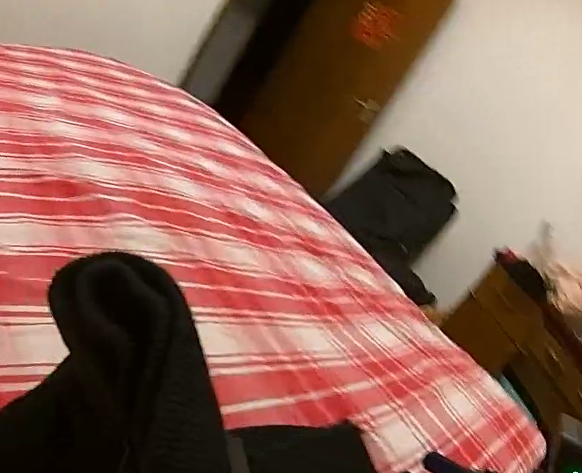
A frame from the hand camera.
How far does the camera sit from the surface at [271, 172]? Approximately 111.8cm
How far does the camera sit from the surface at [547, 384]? Approximately 145.8cm
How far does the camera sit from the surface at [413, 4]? Approximately 246.2cm
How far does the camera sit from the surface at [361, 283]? Approximately 79.4cm
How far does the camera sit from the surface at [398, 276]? Approximately 219.5cm
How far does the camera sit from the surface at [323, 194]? Approximately 283.1cm
